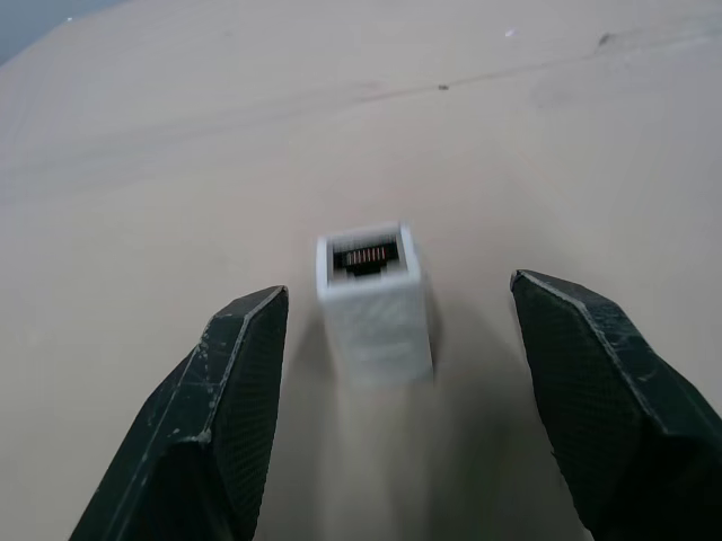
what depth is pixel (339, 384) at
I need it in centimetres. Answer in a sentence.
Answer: Pixel (339, 384) sits 10.8 centimetres from the camera.
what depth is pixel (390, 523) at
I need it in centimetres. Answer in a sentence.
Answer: Pixel (390, 523) sits 8.5 centimetres from the camera.
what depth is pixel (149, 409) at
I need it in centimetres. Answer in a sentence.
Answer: Pixel (149, 409) sits 6.2 centimetres from the camera.
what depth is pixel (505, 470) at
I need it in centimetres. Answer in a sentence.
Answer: Pixel (505, 470) sits 8.5 centimetres from the camera.
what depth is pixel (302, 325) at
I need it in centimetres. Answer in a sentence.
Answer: Pixel (302, 325) sits 12.3 centimetres from the camera.
